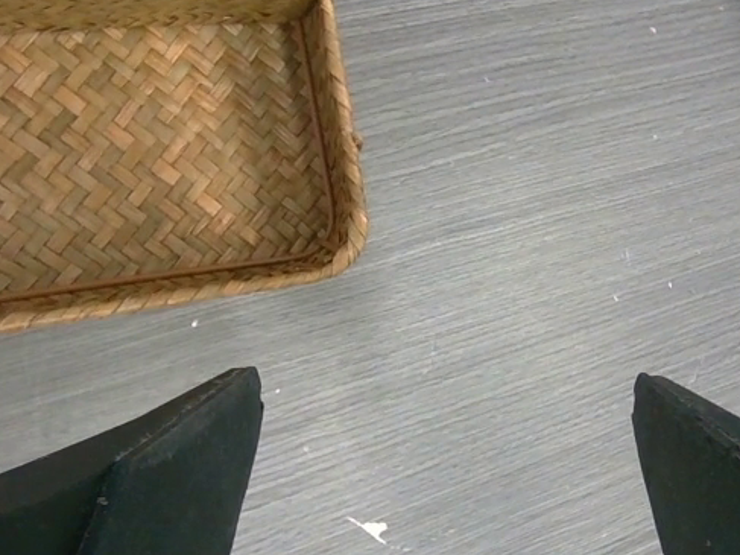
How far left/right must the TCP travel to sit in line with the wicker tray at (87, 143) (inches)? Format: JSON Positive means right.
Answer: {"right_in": -5.5}
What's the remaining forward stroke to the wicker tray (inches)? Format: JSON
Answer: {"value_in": 5.0}
